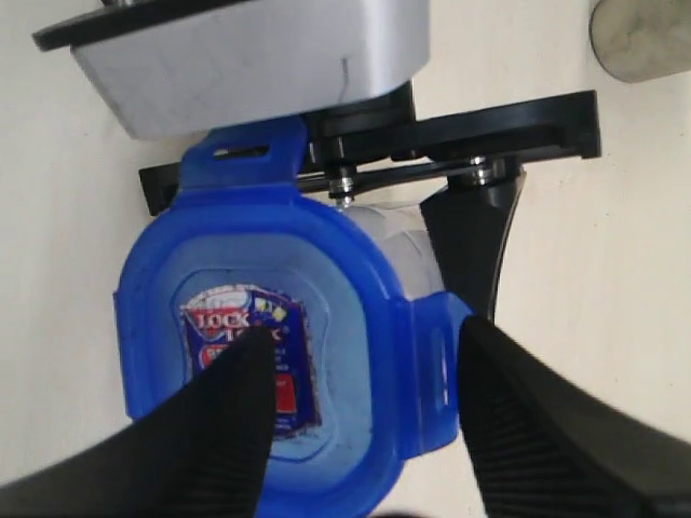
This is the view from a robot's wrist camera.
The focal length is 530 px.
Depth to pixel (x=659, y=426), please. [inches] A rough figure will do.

14in

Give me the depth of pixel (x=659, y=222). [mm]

360mm

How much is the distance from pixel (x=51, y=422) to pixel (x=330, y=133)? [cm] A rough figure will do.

20cm

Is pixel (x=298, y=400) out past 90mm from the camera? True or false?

true

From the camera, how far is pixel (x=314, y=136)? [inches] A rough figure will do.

6in

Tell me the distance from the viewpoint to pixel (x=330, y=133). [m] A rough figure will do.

0.15m

